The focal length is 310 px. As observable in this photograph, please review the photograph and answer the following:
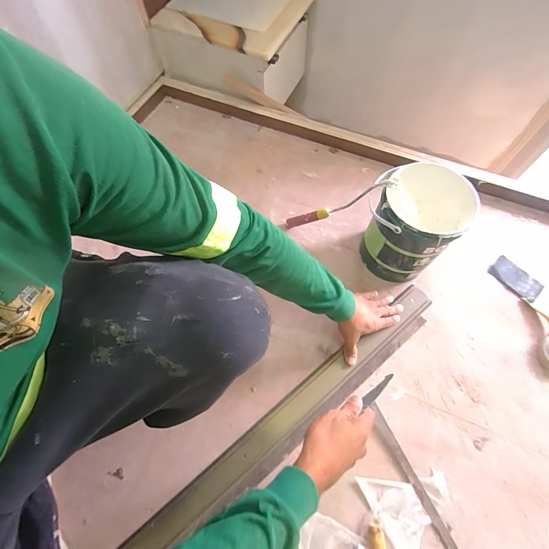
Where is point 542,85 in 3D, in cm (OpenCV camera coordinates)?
(76.0, -53.5, 86.5)

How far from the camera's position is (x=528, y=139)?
995mm

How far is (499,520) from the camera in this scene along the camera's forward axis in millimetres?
526

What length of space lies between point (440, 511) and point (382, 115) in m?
1.231

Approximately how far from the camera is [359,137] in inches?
33.58

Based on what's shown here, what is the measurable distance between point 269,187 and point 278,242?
463 millimetres

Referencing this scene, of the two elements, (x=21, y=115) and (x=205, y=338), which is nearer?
(x=21, y=115)

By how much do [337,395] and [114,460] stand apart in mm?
442

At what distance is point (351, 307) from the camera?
1.760ft

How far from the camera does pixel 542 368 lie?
62.4cm

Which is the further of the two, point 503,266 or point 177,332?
point 503,266

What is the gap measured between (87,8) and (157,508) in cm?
106.9

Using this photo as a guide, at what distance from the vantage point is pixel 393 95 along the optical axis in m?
1.101

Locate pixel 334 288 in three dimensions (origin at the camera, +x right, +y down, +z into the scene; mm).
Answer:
(100, 24, 511)

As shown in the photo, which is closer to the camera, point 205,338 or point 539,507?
point 205,338

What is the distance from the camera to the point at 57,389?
29.5 cm

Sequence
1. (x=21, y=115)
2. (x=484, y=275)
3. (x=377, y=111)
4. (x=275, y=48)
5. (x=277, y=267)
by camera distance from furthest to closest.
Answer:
(x=377, y=111), (x=275, y=48), (x=484, y=275), (x=277, y=267), (x=21, y=115)

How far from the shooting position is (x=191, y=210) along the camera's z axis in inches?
12.19

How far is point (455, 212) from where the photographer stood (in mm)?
625

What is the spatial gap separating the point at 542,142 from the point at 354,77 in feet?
2.166

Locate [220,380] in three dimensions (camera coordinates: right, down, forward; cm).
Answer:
(-5.3, 10.5, 30.2)

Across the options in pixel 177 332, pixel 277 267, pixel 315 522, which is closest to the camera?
pixel 177 332

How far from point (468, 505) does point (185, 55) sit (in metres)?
1.264
